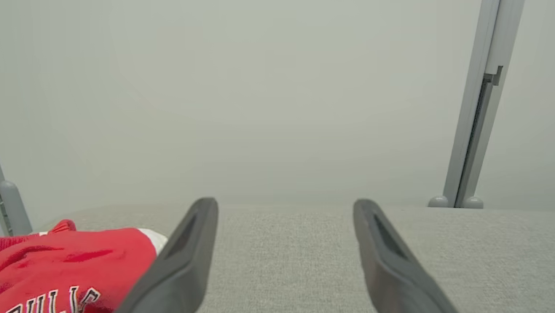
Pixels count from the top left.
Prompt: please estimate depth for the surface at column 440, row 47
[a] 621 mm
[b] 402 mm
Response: a

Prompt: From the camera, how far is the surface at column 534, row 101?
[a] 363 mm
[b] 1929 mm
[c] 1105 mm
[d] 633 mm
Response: d

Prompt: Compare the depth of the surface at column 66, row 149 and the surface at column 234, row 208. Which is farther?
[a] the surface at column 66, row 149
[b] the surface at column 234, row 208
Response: a

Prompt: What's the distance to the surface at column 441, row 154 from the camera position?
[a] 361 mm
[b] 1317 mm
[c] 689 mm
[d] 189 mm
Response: c

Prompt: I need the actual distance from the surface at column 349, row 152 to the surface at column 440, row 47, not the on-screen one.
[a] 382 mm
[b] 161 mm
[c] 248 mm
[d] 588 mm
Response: c

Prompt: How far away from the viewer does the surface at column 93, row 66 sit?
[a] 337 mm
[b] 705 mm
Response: b

